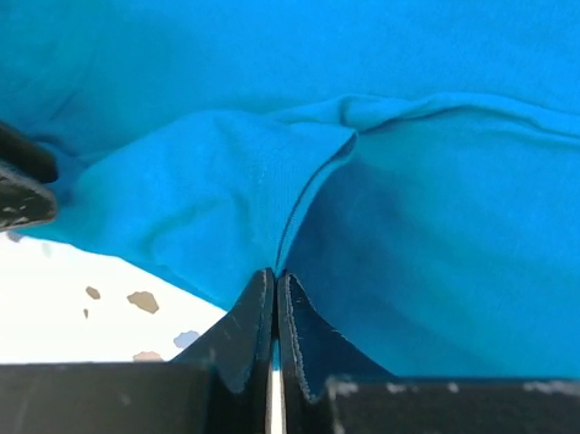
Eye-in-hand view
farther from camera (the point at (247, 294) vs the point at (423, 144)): the point at (423, 144)
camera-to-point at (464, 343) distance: 18.5 centimetres
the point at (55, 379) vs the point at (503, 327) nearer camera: the point at (55, 379)
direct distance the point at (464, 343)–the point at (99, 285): 17.7 centimetres
